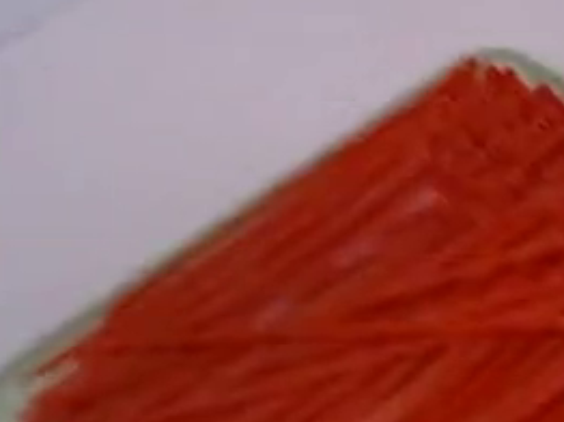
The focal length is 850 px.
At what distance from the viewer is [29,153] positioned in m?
0.648

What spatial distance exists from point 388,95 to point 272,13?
0.546 ft

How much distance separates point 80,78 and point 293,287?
1.113ft

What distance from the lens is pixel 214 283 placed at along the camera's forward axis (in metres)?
0.469

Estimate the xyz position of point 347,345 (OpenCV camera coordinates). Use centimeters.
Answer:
(3.1, 6.3, 39.7)

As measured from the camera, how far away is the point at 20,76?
0.738m

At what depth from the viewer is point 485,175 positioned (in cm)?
43.3

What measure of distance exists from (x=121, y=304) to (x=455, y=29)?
280 millimetres

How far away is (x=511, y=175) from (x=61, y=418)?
0.261 meters

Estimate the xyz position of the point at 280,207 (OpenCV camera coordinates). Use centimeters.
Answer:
(0.1, -0.2, 48.9)

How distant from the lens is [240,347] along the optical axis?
0.427 m

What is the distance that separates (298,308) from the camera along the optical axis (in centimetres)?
42.7

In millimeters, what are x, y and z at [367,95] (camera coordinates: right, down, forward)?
(56, -75, 545)

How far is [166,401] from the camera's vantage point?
424mm

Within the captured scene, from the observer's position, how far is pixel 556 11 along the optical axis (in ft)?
1.757

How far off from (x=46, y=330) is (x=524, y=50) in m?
0.333

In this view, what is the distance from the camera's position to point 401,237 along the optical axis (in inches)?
16.85

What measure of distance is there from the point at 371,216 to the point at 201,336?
10.8cm
